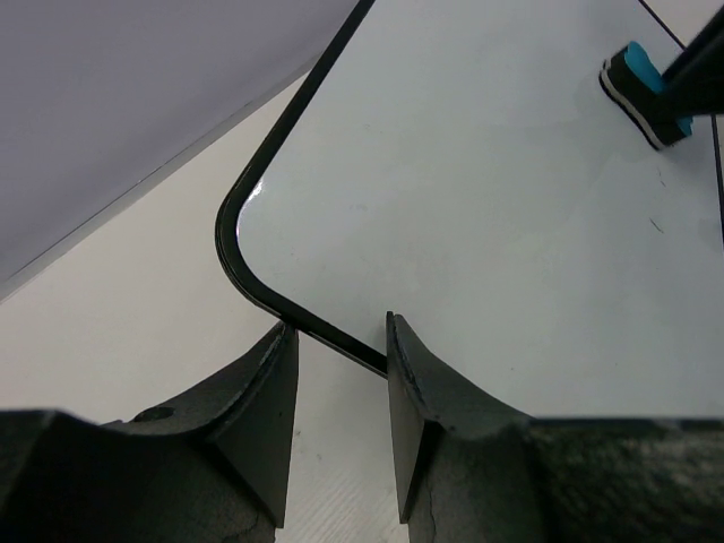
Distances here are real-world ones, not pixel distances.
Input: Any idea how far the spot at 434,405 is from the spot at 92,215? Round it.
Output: 48 cm
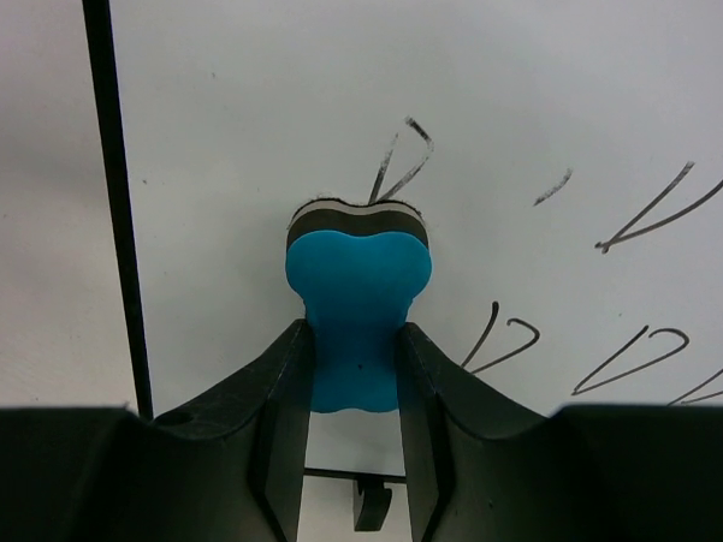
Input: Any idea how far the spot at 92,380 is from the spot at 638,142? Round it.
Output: 26 cm
